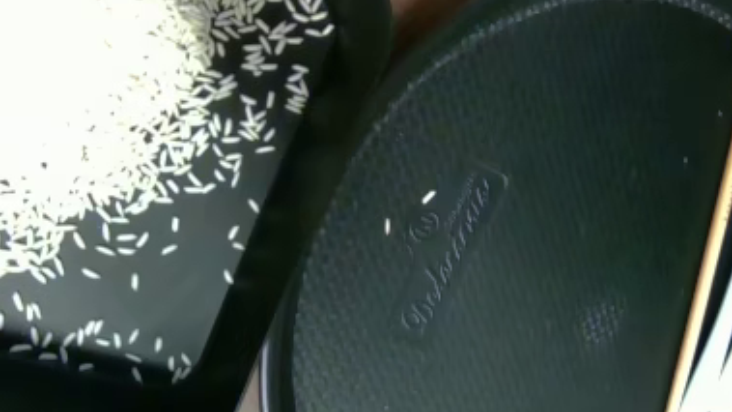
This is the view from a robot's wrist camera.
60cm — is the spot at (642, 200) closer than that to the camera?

yes

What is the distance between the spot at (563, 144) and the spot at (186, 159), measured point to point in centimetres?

16.5cm

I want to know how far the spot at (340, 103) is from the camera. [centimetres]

24.3cm

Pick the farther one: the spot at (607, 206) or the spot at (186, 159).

the spot at (607, 206)

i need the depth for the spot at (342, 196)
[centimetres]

26.0cm

